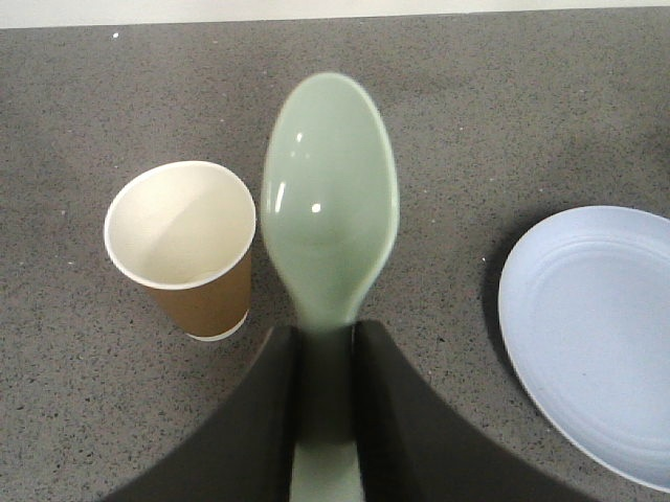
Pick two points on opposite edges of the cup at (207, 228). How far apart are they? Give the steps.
Physical size ≈ 8.4 cm
Edge pixels: (148, 292), (246, 188)
Apparent size = √((246 − 148)² + (292 − 188)²) = 143 px
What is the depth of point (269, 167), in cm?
12.7
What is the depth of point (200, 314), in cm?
32.9
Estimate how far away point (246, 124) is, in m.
0.516
